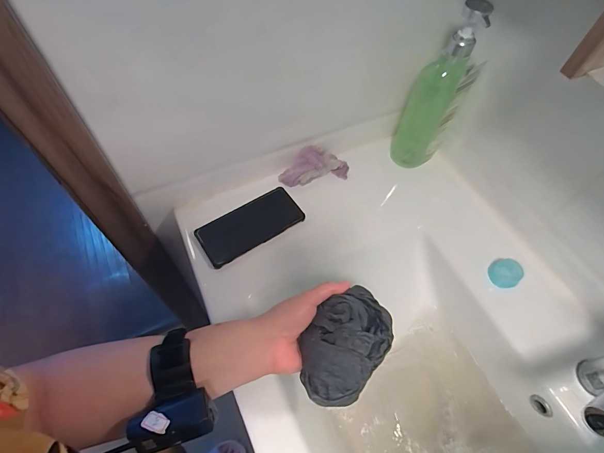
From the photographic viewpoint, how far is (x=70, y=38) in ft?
1.074

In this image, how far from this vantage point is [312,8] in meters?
0.465

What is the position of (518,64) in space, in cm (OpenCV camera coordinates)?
(31.2, -23.5, 50.0)

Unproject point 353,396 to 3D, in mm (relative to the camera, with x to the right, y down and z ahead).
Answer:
(57, 185, 377)

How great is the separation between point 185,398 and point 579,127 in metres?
0.618

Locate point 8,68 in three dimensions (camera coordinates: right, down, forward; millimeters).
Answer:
(-260, -140, 306)

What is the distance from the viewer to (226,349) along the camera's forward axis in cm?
34.2

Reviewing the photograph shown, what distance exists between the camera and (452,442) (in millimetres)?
516

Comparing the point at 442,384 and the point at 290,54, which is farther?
the point at 442,384

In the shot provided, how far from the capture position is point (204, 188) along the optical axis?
585 millimetres

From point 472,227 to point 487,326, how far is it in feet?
0.587

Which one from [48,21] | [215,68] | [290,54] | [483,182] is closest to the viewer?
[48,21]

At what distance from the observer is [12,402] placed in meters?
0.268

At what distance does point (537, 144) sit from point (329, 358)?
47.5 centimetres

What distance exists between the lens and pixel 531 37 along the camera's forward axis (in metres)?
0.474

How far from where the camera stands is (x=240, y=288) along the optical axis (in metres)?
0.522

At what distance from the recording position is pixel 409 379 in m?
0.566

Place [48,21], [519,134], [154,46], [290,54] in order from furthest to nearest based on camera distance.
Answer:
[519,134] > [290,54] > [154,46] > [48,21]

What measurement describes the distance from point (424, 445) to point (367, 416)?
0.089 metres

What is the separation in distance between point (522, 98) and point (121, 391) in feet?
2.114

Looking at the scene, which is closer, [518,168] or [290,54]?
[290,54]

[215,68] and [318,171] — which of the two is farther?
[318,171]

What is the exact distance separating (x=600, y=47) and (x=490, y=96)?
25.9 cm
